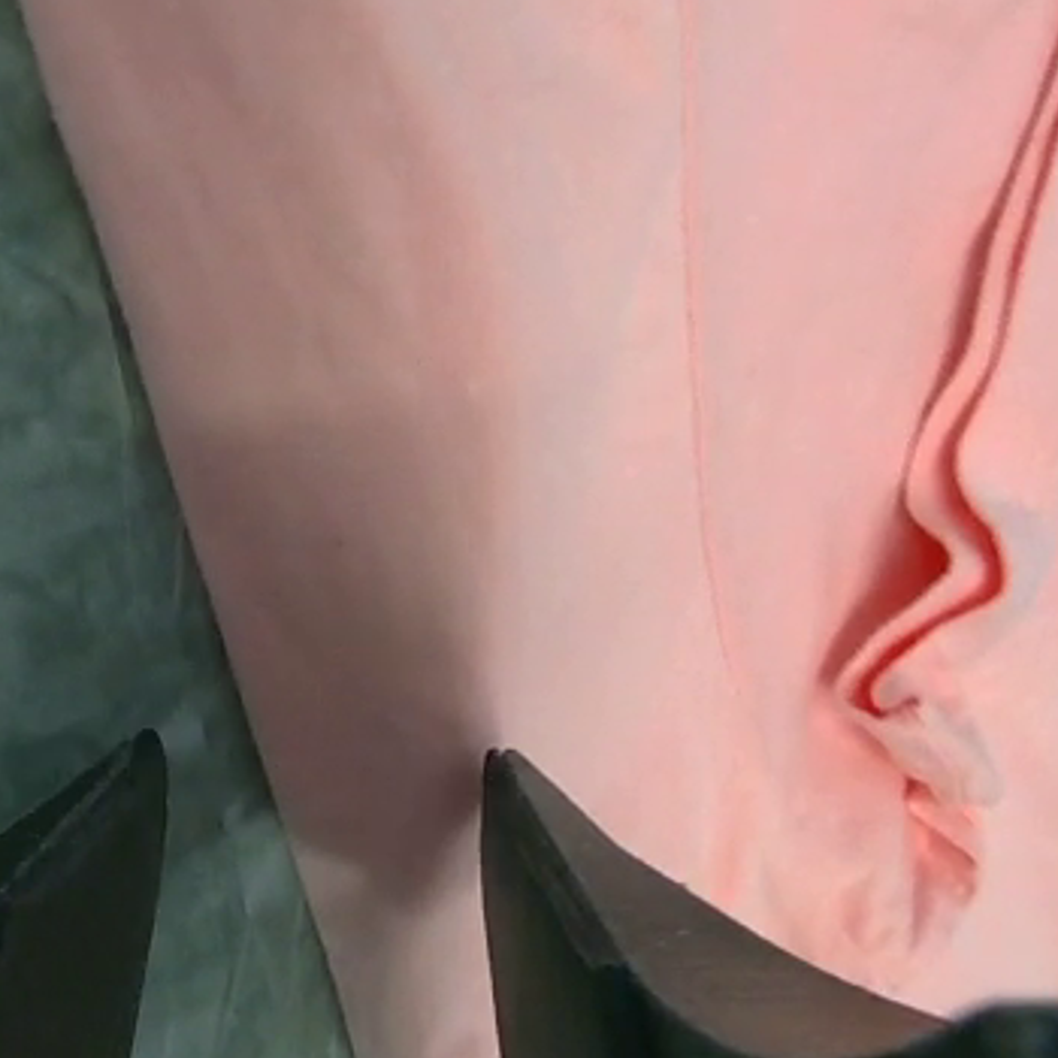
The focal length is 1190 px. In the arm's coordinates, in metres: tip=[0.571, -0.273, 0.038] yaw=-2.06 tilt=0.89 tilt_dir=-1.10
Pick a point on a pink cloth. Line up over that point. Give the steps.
Pink cloth: at (609, 267)
Spot straight below the gripper: (267, 745)
Offset right in the image ≈ 0.042 m
Offset up in the image ≈ 0.063 m
Image right, in the arm's axes = (cos(yaw), sin(yaw)) = (cos(-2.06), sin(-2.06)) = (-0.470, -0.883)
Image up, in the arm's axes = (-sin(yaw), cos(yaw)) = (0.883, -0.470)
Move = offset right · image right + offset up · image up = 0.042 · (-0.470, -0.883) + 0.063 · (0.883, -0.470) = (0.036, -0.067) m
Goal = tip + move = (0.571, -0.273) + (0.036, -0.067) = (0.607, -0.340) m
Distance to move = √(0.036² + (-0.067)²) = 0.076 m
Lined up to begin with (within 0.02 m)? 0.076 ≥ 0.02, so no
